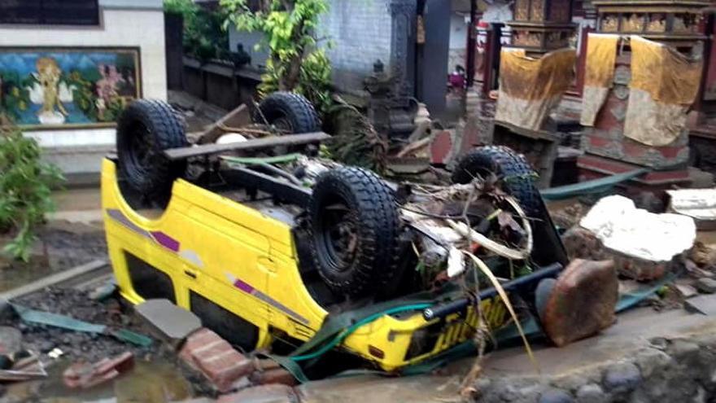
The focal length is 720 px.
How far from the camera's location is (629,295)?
18.3 ft

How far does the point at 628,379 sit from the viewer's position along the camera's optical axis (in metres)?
4.52

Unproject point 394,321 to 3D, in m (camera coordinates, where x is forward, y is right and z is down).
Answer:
(3.77, 0.19, 0.63)

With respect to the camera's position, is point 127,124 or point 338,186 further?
point 127,124

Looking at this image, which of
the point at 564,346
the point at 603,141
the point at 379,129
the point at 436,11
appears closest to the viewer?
the point at 564,346

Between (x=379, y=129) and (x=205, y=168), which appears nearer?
(x=205, y=168)

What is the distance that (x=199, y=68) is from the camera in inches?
727

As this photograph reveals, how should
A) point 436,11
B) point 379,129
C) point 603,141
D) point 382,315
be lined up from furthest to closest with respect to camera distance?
point 436,11 > point 379,129 > point 603,141 > point 382,315

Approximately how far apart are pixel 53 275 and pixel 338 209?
150 inches

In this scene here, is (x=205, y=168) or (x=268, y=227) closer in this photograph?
(x=268, y=227)

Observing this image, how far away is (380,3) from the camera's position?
12078mm

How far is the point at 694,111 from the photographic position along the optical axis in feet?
39.0

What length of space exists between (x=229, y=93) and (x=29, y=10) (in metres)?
7.65

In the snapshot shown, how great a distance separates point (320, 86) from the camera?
12273mm

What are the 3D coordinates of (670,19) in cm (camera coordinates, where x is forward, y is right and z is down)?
(818, 355, -206)

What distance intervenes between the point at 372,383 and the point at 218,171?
2.12 m

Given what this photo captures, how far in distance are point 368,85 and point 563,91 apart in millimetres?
2879

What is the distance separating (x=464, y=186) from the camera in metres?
4.69

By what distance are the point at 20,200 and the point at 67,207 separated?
2045 mm

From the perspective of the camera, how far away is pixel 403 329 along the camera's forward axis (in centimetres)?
376

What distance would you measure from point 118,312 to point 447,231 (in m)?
3.28

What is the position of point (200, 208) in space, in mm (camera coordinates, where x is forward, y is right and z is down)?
(4945, -1083, 45)

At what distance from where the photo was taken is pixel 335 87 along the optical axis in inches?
500
